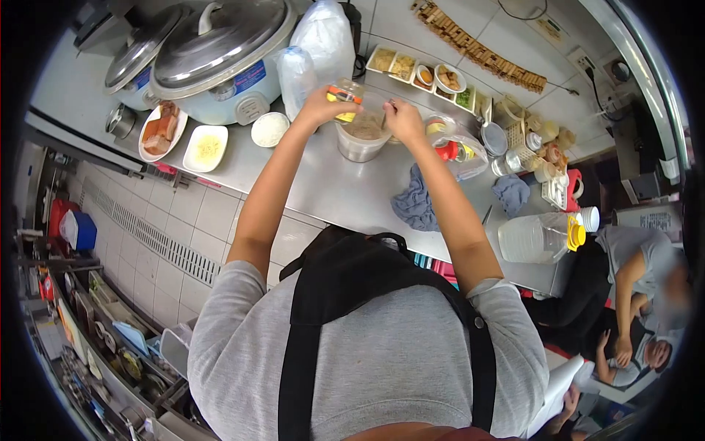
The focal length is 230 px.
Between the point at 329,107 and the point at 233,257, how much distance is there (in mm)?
292

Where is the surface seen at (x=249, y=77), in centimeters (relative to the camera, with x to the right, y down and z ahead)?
(-25.1, -33.4, 40.5)

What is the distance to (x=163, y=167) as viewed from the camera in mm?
801

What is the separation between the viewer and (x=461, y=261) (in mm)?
337

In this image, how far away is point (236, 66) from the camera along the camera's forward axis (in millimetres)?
339

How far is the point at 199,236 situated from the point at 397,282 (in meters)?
1.504

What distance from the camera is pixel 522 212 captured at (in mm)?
662

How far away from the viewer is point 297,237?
53.22 inches

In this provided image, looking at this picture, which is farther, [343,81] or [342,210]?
[342,210]

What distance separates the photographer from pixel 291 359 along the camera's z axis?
0.164 m

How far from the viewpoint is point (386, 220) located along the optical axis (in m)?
0.631

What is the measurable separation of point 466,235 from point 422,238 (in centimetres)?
28.6

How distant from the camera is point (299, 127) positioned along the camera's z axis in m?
0.335

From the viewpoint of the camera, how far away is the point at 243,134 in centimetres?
56.6

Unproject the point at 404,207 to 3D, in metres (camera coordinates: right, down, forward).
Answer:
(0.129, -0.036, 0.609)

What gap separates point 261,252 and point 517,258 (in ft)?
2.261

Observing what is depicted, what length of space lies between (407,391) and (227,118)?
698 mm

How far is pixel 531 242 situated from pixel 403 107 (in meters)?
0.499

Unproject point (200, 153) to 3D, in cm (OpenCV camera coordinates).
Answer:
(-47.8, -20.6, 54.8)
